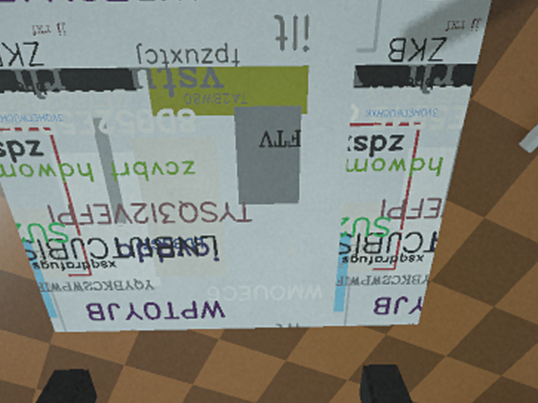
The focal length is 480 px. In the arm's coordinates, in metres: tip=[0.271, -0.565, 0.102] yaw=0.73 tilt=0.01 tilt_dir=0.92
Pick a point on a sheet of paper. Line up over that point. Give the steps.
Sheet of paper: at (221, 135)
Spot straight below the gripper: (241, 178)
Error right in the image: about -0.008 m
Error up in the image: about 0.021 m
Image right, in the arm's axes = (cos(yaw), sin(yaw)) = (cos(0.73), sin(0.73)) = (0.745, 0.667)
Image up, in the arm's axes = (-sin(yaw), cos(yaw)) = (-0.667, 0.745)
Move = error right * image right + error up * image up = -0.008 * (0.745, 0.667) + 0.021 * (-0.667, 0.745) = (-0.020, 0.010) m
Goal = tip + move = (0.271, -0.565) + (-0.020, 0.010) = (0.251, -0.555) m
Length of the move = sqrt((-0.020)^2 + 0.010^2) = 0.022 m
Lined up before the move (within 0.02 m)? 0.022 >= 0.02, so no
